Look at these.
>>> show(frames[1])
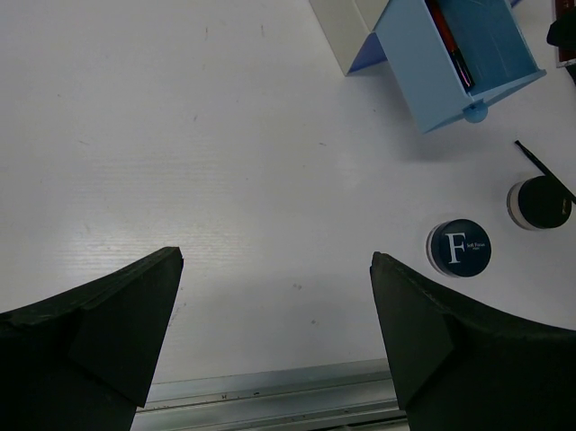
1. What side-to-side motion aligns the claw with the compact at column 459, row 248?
right 19.0 centimeters
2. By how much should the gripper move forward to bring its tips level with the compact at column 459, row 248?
13.6 centimeters
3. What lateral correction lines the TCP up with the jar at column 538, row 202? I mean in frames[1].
right 29.2 centimeters
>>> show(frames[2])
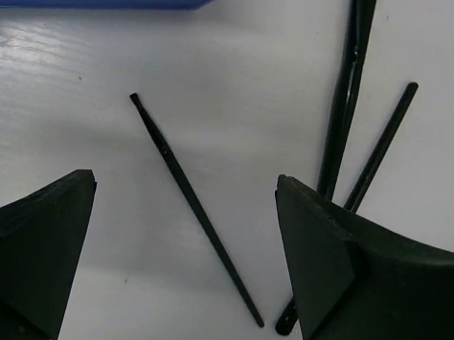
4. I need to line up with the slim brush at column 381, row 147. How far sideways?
right 11.8 centimeters
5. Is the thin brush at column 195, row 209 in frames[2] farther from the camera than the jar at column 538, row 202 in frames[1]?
no
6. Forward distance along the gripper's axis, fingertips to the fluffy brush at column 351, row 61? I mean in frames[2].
8.7 centimeters
